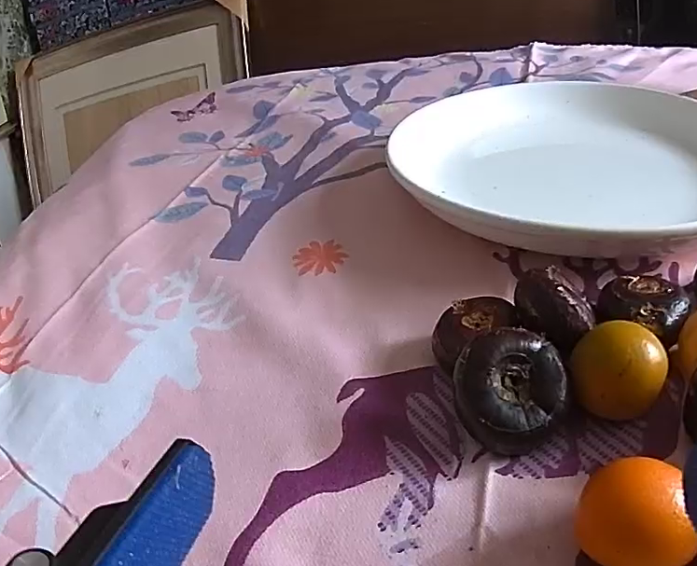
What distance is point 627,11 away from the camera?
1.062 m

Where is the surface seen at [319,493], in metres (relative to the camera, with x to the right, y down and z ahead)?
(-0.012, 0.076, 0.198)

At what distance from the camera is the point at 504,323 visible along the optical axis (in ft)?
0.743

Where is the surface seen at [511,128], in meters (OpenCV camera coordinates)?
(0.124, -0.121, 0.420)

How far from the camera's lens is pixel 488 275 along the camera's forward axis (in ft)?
0.938

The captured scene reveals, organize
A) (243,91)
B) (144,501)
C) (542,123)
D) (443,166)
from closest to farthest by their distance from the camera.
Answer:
(144,501), (443,166), (542,123), (243,91)

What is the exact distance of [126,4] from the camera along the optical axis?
50.42 inches

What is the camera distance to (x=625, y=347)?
184 mm

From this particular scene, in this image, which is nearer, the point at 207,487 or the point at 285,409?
the point at 207,487

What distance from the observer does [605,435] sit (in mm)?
193

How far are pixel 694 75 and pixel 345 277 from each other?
1.590 feet

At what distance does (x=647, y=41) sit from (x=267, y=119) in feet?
3.016

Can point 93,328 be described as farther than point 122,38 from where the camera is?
No

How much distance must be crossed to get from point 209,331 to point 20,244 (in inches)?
8.93

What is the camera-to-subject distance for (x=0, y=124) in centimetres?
128.9

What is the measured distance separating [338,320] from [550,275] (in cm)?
10.7

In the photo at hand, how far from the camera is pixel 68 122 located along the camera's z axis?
4.197 ft

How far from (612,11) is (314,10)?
0.661 metres

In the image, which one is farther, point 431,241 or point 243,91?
point 243,91

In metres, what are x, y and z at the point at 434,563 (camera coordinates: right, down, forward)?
(0.025, 0.089, 0.166)

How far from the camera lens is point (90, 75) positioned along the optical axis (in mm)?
1235

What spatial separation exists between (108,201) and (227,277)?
18.4 cm

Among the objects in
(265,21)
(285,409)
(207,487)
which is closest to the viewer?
(207,487)
